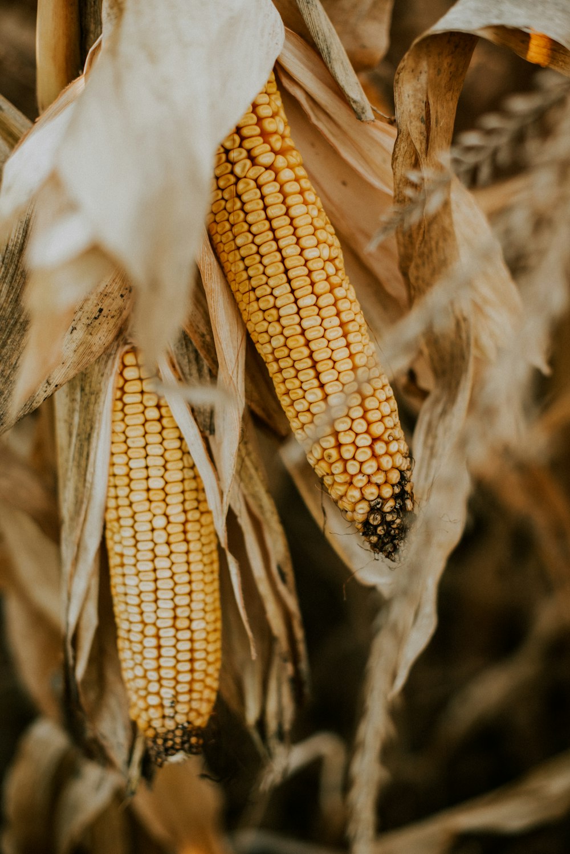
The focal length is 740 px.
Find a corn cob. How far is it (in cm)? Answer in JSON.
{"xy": [310, 322], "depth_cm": 29.0}
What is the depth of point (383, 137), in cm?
33.2
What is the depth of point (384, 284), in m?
0.37
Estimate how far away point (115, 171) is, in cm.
22.1
